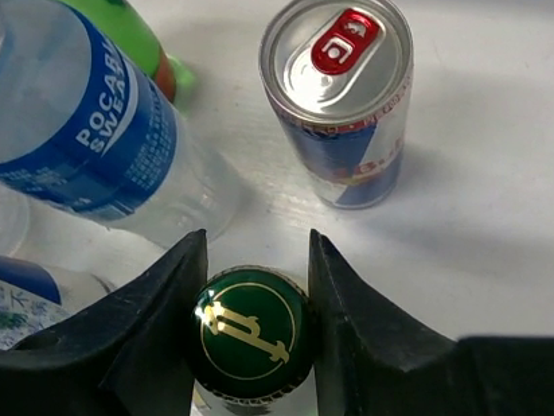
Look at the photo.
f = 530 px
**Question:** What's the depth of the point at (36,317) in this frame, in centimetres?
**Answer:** 22.8 centimetres.

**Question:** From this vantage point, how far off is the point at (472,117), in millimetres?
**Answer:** 294 millimetres.

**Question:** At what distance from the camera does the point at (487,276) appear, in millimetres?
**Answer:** 275 millimetres.

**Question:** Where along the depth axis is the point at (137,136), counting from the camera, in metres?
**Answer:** 0.188 metres.

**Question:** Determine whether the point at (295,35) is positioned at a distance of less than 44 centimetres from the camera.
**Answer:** Yes.

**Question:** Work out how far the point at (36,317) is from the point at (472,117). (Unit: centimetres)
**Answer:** 24.3 centimetres.

